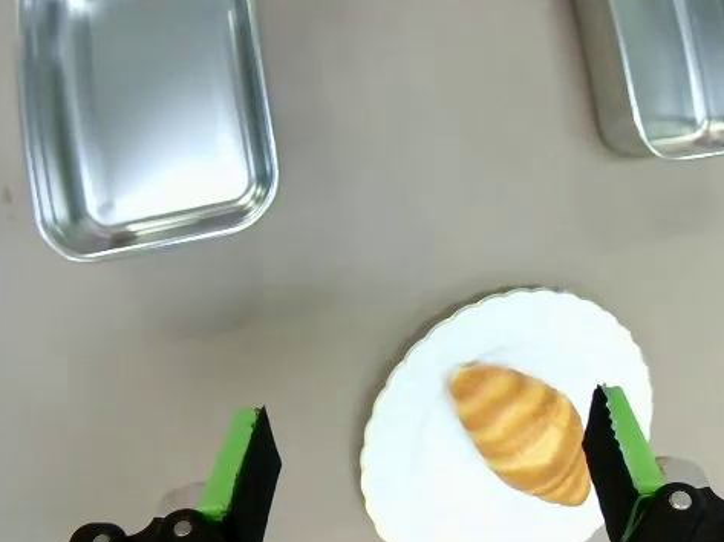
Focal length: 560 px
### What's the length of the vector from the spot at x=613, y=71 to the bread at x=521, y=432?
23.5 cm

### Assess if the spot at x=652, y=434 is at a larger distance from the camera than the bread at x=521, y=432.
yes

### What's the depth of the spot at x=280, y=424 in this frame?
33.9 cm

